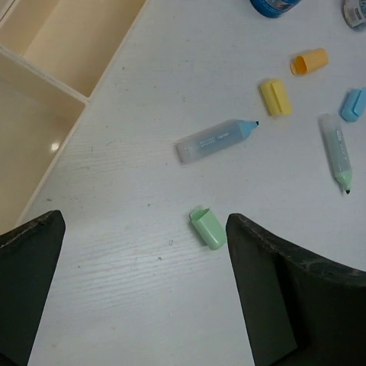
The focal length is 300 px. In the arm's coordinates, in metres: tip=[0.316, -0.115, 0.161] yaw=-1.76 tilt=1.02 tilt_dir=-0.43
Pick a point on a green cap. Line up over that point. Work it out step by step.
Green cap: pixel (207, 227)
Going straight down, the gripper lands at: (95, 215)
Gap right in the picture ≈ 0.110 m
Gap up in the picture ≈ -0.011 m
Picture right, in the arm's axes = (cos(yaw), sin(yaw)) = (cos(-1.76), sin(-1.76)) = (-0.188, -0.982)
Picture up, in the arm's axes = (-sin(yaw), cos(yaw)) = (0.982, -0.188)
Move = gap right * picture right + gap up * picture up = 0.110 * (-0.188, -0.982) + (-0.011) * (0.982, -0.188) = (-0.031, -0.106) m
Goal = tip + move = (0.316, -0.115) + (-0.031, -0.106) = (0.285, -0.221) m
Distance to move = sqrt((-0.031)^2 + (-0.106)^2) = 0.110 m
Lined up before the move (within 0.02 m)? 0.110 >= 0.02, so no
